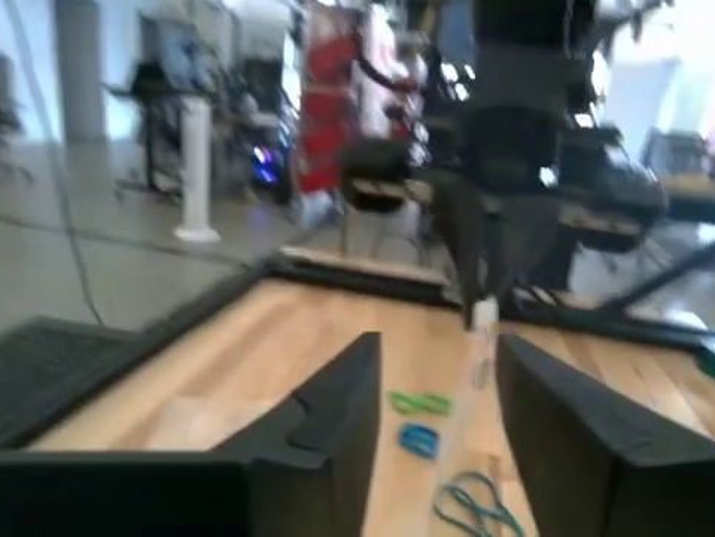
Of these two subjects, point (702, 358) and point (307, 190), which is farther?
point (307, 190)

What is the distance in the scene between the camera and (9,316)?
7.118 ft

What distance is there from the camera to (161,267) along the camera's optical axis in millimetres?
2953

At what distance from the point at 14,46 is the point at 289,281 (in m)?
5.406

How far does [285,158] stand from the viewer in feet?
15.543

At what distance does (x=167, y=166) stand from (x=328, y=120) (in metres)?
1.660

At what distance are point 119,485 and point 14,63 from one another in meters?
6.025

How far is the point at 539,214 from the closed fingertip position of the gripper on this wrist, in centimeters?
17.8

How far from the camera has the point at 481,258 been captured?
0.258m

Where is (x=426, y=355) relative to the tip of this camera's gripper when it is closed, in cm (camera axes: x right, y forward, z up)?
(6.6, 47.2, -8.6)

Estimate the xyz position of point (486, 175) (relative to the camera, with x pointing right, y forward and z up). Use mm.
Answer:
(75, 275, 54)

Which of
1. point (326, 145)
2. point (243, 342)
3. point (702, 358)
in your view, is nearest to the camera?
point (243, 342)

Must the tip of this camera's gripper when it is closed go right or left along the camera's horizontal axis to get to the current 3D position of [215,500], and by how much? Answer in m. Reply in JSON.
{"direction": "left", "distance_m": 0.029}

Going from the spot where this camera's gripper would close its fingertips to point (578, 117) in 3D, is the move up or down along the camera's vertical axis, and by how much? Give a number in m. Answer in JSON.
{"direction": "up", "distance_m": 0.104}

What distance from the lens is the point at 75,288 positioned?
253.7 centimetres

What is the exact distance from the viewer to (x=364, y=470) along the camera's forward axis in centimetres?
8.9

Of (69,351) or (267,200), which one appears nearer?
(69,351)

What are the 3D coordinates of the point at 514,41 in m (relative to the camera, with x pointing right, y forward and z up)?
(0.090, 0.269, 0.130)

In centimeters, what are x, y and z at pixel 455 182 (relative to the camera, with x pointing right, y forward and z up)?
(5.6, 27.1, 4.9)

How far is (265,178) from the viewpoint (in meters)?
4.837

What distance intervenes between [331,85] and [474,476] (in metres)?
3.728

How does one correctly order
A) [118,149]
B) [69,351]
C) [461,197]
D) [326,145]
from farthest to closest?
1. [118,149]
2. [326,145]
3. [69,351]
4. [461,197]

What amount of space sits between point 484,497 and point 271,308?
393 mm

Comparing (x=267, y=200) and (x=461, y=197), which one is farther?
(x=267, y=200)

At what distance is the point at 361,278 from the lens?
791 mm

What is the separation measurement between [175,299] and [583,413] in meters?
2.660

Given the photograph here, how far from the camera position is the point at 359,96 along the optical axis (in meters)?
3.771
